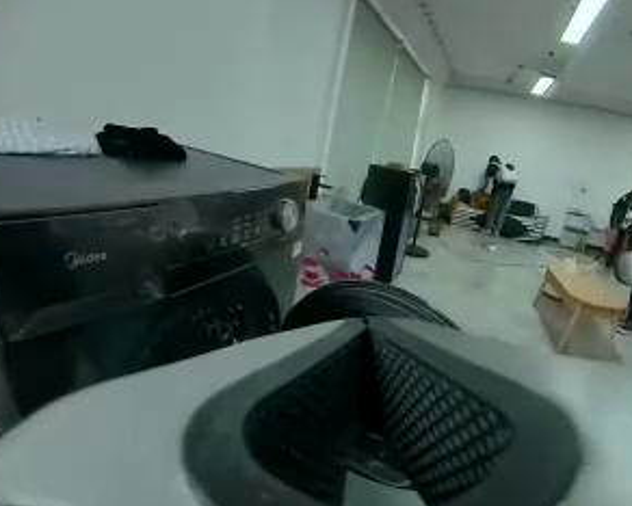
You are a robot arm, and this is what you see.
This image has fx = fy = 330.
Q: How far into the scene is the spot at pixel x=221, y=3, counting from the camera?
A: Roughly 110.6cm.
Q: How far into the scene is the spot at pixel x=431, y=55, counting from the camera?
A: Roughly 396.1cm.
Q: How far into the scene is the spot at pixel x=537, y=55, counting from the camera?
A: Roughly 313.2cm.
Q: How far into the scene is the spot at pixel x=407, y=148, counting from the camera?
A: Roughly 481.7cm.
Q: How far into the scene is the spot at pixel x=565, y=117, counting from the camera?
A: Roughly 412.8cm.
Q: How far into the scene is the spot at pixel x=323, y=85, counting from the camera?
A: Roughly 202.0cm.
